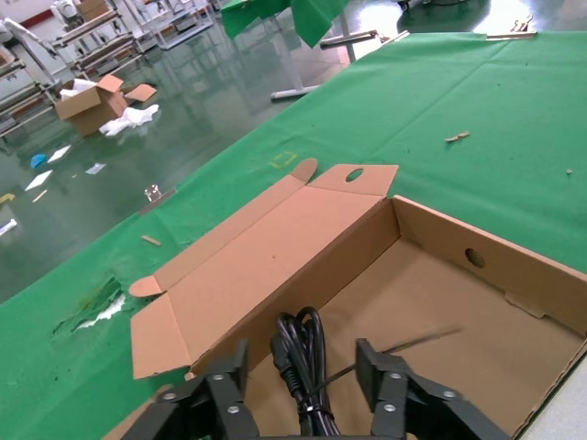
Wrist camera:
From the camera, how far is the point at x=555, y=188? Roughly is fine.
About 35 cm.
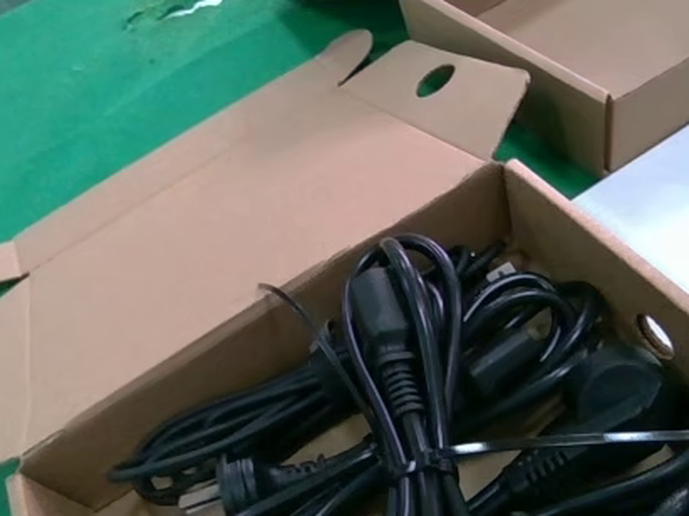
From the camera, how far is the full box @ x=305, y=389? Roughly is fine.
About 27 cm.
